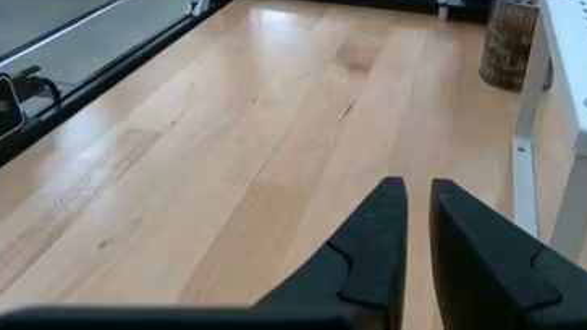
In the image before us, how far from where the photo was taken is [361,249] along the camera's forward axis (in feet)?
0.24

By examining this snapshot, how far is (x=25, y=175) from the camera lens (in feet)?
1.37

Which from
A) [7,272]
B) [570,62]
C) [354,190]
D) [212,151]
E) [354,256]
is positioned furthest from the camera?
[212,151]

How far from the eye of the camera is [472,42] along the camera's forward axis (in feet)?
1.98

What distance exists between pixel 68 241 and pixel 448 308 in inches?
12.28

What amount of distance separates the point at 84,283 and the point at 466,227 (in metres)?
0.29

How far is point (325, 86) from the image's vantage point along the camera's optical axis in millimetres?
520

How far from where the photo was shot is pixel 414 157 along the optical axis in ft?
1.36

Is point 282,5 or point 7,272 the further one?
point 282,5

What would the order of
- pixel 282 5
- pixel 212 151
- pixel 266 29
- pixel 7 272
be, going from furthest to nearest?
pixel 282 5, pixel 266 29, pixel 212 151, pixel 7 272

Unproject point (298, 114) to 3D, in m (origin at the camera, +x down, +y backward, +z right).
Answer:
(-0.046, -0.477, 0.006)

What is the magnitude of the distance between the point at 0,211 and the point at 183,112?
0.16m

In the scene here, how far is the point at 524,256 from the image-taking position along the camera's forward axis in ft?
0.23

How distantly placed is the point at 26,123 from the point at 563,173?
429 millimetres

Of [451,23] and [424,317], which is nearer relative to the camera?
[424,317]

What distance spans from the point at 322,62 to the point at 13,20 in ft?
8.89

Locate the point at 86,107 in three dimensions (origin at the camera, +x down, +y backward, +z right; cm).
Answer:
(-5.3, -49.7, -18.2)

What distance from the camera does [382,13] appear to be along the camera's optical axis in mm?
686

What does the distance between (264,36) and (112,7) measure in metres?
2.64

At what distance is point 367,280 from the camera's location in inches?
2.59

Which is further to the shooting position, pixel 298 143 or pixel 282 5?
pixel 282 5

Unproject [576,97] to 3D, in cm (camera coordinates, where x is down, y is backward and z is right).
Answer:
(-2.9, -21.4, 12.4)

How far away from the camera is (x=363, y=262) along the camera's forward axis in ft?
0.23
